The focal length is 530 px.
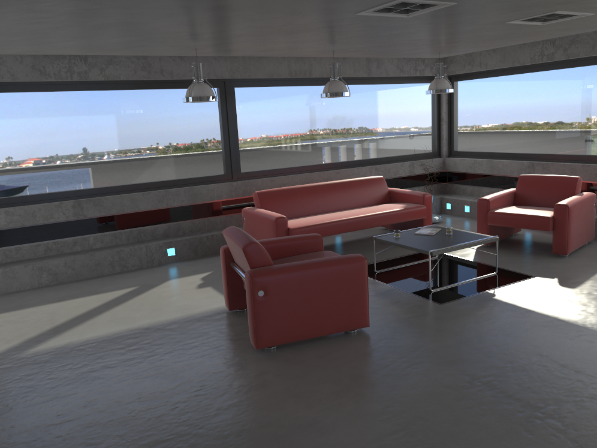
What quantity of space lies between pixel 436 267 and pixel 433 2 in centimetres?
330

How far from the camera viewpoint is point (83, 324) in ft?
16.9

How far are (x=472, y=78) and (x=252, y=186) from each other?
4400 millimetres

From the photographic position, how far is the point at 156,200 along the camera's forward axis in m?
7.39

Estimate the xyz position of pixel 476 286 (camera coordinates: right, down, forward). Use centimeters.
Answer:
(187, 66, 557)

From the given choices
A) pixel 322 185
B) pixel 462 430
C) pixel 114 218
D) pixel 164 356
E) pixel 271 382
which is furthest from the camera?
pixel 322 185

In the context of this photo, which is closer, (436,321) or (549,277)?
(436,321)

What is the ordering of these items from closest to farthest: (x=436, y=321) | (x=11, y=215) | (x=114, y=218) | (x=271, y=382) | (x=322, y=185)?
(x=271, y=382) < (x=436, y=321) < (x=11, y=215) < (x=114, y=218) < (x=322, y=185)

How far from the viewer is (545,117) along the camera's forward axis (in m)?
8.23

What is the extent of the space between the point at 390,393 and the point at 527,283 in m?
2.75

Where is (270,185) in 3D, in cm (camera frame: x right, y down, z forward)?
(-44, -60, 822)

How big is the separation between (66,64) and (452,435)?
6066mm

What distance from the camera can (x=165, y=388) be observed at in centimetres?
379

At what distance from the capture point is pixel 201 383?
12.6 ft

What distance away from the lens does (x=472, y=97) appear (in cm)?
940

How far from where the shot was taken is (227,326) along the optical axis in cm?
489

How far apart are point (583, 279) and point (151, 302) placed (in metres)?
4.58

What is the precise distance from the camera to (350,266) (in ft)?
14.5

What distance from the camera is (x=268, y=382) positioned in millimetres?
3801

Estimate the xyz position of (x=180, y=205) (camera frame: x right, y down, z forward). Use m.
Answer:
(-1.68, -0.26, 7.56)

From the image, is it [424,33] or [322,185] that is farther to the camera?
[322,185]

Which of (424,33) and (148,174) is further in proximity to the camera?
(148,174)

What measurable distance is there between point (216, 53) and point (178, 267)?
2763mm
